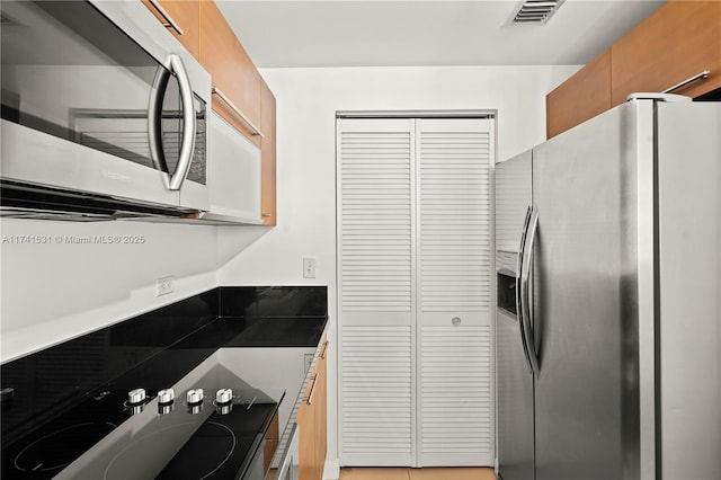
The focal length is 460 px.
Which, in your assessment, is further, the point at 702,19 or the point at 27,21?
the point at 702,19

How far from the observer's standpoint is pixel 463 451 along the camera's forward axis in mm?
2613

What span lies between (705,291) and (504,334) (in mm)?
1155

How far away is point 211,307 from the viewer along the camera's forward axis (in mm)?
2467

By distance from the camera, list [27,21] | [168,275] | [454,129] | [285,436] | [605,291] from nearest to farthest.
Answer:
[27,21] → [285,436] → [605,291] → [168,275] → [454,129]

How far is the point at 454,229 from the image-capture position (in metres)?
2.62

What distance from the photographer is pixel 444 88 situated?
2.62 meters

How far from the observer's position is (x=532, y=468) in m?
1.97

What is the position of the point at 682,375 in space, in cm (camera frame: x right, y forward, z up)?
(91, 130, -38)

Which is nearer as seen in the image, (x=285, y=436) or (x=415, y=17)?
(x=285, y=436)

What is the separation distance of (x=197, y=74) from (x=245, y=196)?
69 centimetres

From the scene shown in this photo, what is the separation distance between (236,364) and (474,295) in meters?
1.47

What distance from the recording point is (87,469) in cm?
88

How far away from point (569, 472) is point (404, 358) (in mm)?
1117

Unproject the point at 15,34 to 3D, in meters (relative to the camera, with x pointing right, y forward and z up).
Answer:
(-0.43, 0.57, 0.25)

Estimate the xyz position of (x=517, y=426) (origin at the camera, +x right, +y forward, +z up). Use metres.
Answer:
(0.74, 2.17, -0.88)

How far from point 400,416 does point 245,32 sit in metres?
2.18

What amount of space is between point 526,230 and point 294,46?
145 centimetres

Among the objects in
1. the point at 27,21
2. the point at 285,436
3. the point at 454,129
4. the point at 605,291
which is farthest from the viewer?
the point at 454,129

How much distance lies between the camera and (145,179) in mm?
871

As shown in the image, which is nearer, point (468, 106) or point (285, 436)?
point (285, 436)

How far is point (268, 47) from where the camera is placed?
2.35m

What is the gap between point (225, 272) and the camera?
8.62ft
